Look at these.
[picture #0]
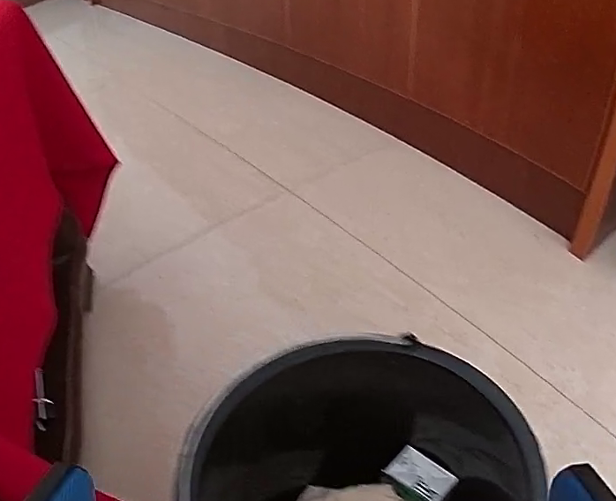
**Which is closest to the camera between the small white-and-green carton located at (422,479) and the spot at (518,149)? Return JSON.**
{"result": "small white-and-green carton located at (422,479)"}

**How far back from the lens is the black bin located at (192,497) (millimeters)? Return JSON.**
{"result_mm": 309}

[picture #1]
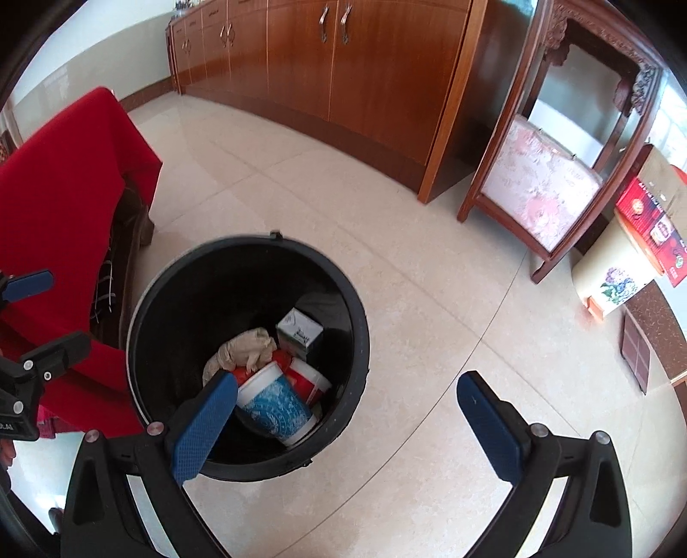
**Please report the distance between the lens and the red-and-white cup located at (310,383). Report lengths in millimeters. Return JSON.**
{"result_mm": 327}

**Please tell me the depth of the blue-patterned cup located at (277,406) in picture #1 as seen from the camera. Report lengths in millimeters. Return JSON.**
{"result_mm": 262}

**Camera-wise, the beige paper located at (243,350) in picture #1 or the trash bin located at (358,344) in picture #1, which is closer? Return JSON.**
{"result": "trash bin"}

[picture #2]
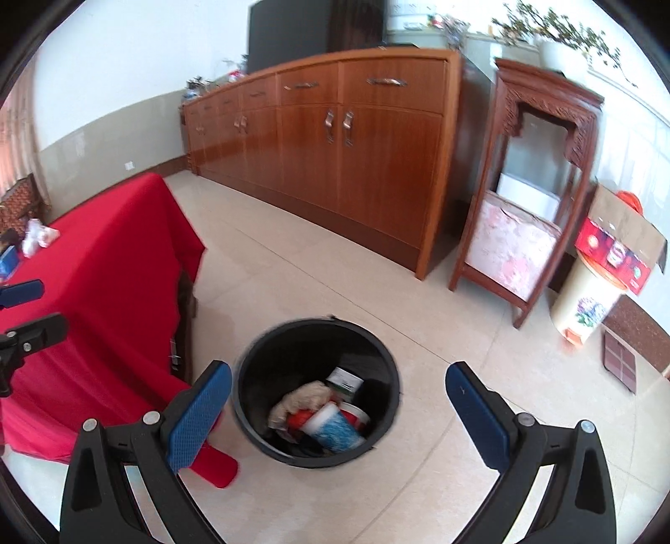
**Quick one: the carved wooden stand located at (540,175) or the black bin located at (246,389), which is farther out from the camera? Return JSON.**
{"result": "carved wooden stand"}

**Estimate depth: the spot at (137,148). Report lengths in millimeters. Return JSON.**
{"result_mm": 1764}

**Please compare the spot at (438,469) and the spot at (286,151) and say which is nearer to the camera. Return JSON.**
{"result": "spot at (438,469)"}

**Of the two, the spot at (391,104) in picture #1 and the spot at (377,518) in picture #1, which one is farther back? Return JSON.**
{"result": "spot at (391,104) in picture #1"}

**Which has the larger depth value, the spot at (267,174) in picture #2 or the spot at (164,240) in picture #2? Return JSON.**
{"result": "spot at (267,174) in picture #2"}

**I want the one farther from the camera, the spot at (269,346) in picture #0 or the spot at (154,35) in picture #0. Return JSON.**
{"result": "spot at (154,35) in picture #0"}

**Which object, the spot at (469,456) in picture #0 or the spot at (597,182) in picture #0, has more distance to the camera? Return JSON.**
{"result": "spot at (597,182) in picture #0"}

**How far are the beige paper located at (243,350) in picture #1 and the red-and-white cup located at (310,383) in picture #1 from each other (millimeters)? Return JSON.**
{"result_mm": 95}

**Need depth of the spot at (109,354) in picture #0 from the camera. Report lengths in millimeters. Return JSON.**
{"result_mm": 704}

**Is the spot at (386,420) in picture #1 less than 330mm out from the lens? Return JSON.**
{"result": false}

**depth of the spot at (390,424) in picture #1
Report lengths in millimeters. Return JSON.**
{"result_mm": 408}

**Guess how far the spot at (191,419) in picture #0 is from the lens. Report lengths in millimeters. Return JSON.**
{"result_mm": 627}

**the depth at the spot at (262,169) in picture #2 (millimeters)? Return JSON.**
{"result_mm": 1248}

